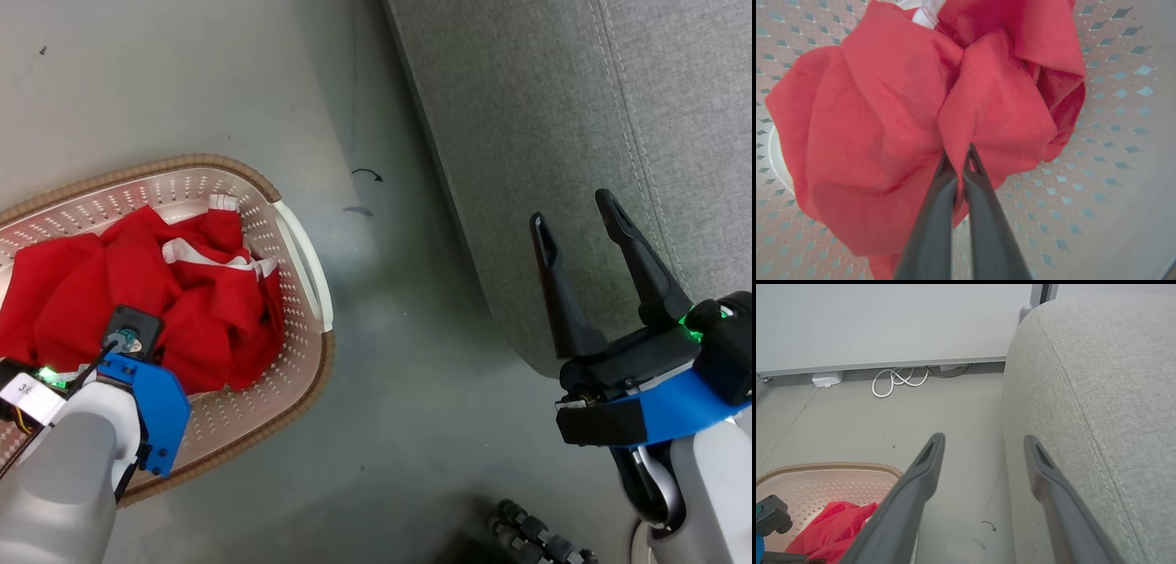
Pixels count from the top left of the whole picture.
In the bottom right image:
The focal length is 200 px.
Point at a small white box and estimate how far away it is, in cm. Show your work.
Location: (826, 378)
Edge pixels: (813, 381), (842, 378)
Span in pixels = √((842 − 813)² + (381 − 378)²) = 29 px
Actual span ≈ 9.8 cm
Depth = focal length × actual span / span in pixels = 200 × 9.8 / 29 = 67.6 cm
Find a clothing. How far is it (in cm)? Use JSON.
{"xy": [836, 526], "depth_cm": 32.2}
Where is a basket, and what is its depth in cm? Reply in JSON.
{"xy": [828, 468], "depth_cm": 33.6}
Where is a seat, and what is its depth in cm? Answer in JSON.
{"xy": [1134, 407], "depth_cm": 14.4}
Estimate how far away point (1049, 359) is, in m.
0.225
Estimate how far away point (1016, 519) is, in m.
0.262
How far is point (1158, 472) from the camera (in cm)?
11.4
